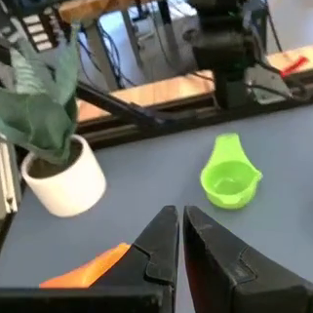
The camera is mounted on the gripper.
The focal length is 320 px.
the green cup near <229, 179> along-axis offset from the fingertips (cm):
28.4
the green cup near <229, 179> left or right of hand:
right
